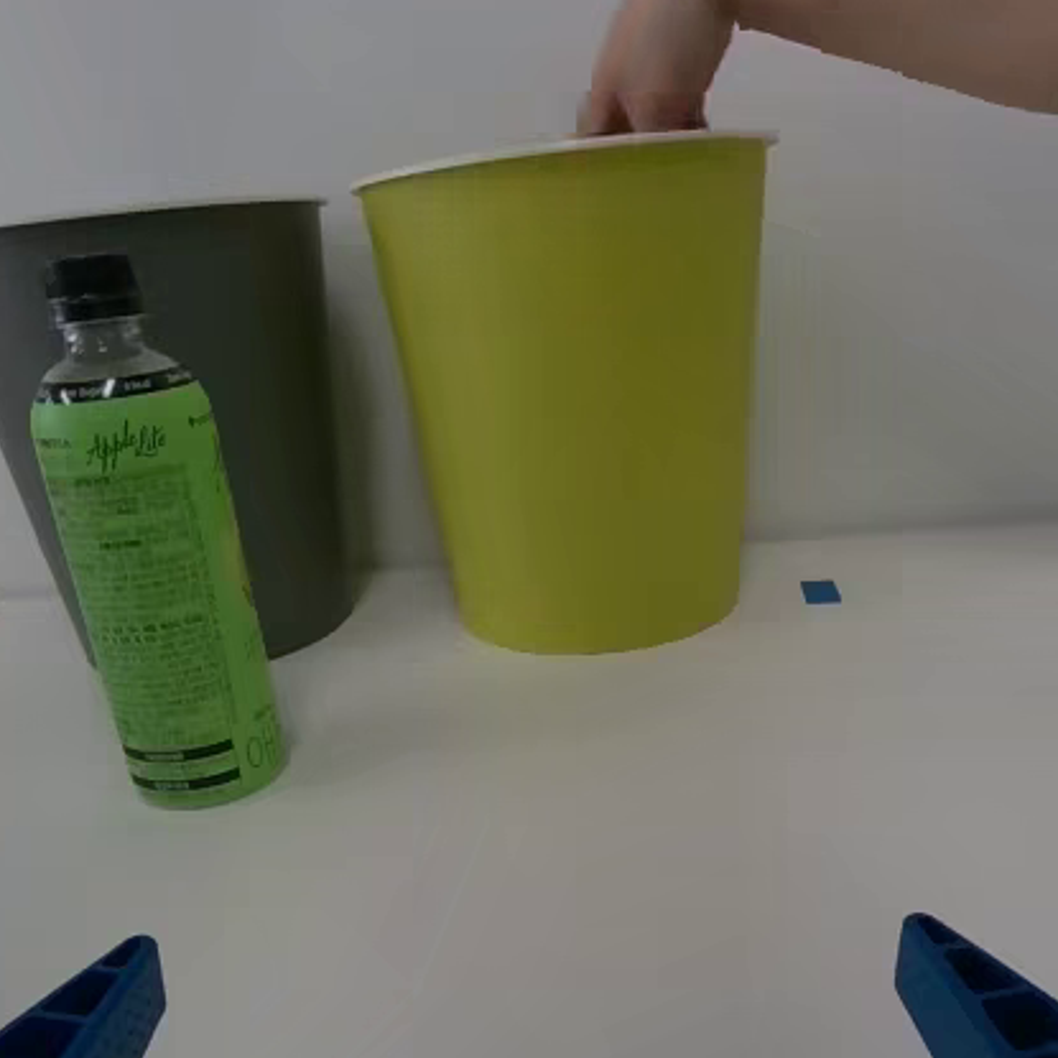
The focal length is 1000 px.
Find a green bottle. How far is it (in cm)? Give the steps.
Pixel: (159, 567)
Endpoints: (80, 257), (216, 804)
Span in pixels = sqrt((216 - 80)**2 + (804 - 257)**2) = 564 px
Physical span ~ 20.5 cm
Depth = focal length * physical span / span in pixels = 1000 * 20.5 / 564 = 36.3 cm
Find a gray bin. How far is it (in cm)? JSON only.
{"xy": [294, 396], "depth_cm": 51.3}
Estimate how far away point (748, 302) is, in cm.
47.5
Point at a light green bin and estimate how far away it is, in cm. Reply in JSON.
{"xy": [582, 396], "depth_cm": 45.0}
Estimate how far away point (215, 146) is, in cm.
56.6
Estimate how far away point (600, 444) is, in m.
0.461
